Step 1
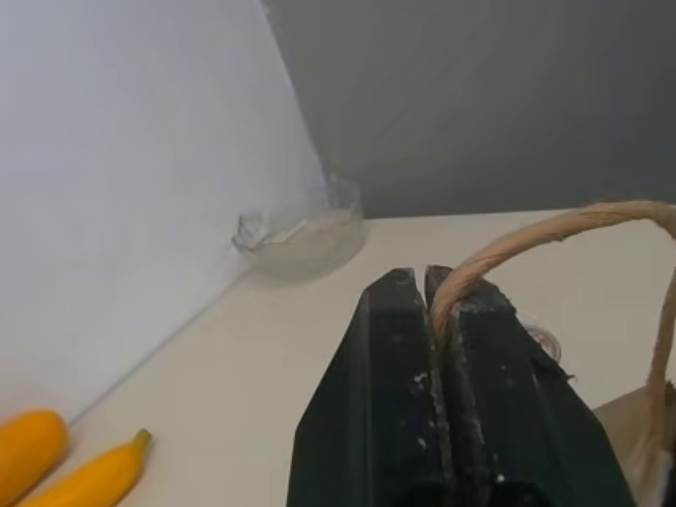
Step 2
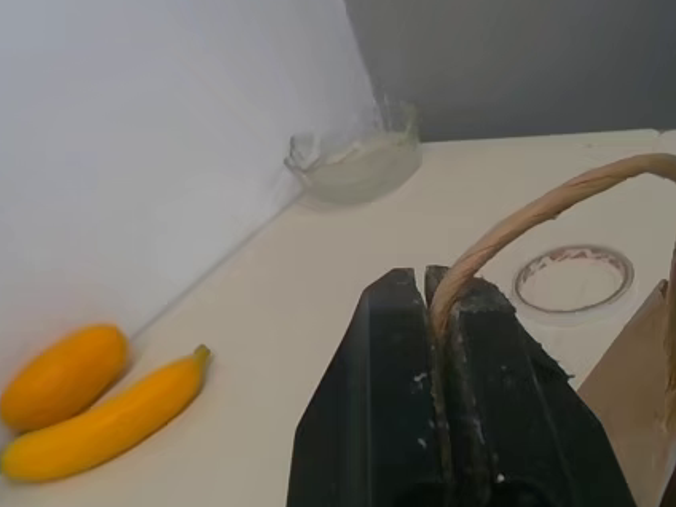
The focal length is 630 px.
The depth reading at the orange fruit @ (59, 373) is fifty-six centimetres.
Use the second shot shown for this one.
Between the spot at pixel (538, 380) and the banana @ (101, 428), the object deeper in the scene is the banana @ (101, 428).
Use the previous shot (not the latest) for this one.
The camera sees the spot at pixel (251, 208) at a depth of eighty-four centimetres.
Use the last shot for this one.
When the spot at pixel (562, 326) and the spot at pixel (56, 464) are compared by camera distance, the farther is the spot at pixel (56, 464).
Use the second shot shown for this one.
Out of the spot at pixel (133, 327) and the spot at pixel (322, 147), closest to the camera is the spot at pixel (133, 327).
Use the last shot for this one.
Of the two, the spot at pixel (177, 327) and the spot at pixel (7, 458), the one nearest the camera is the spot at pixel (7, 458).
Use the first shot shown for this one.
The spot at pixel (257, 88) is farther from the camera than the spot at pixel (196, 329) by twelve centimetres.
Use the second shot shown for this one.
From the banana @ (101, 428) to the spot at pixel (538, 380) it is forty-nine centimetres.
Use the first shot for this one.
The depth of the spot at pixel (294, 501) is six centimetres.
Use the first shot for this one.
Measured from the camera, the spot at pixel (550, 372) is seven centimetres away.
